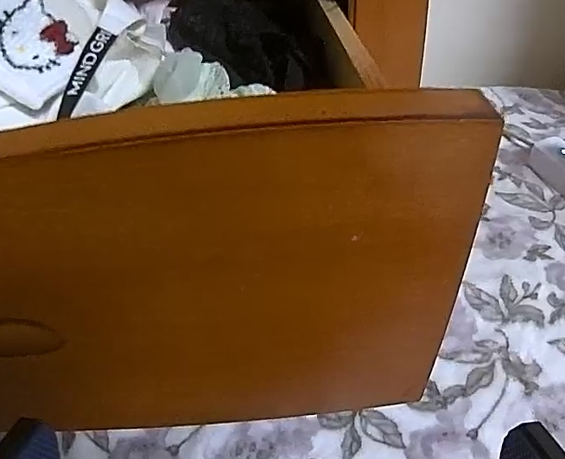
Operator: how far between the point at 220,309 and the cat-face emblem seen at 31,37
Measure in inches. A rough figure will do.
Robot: 7 inches
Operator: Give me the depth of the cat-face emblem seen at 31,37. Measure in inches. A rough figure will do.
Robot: 9 inches
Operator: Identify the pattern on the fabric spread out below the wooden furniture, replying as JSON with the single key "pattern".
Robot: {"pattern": "floral"}
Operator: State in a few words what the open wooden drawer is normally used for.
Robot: Storing clothes and other belongings
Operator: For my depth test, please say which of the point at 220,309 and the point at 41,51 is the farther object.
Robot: the point at 41,51
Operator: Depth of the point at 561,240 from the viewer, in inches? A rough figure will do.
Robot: 19 inches
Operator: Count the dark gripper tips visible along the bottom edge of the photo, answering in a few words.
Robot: Two gripper tips
